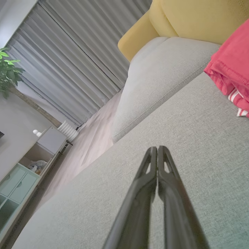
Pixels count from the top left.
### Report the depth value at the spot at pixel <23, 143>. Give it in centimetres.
296.1cm.

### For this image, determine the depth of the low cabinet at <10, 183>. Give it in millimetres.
2082mm.

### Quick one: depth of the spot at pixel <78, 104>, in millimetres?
4084mm.

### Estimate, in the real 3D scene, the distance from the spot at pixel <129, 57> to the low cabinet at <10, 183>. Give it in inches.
90.9in.

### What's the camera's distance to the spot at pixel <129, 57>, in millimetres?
2801mm.

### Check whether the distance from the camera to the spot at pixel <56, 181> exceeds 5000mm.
No.

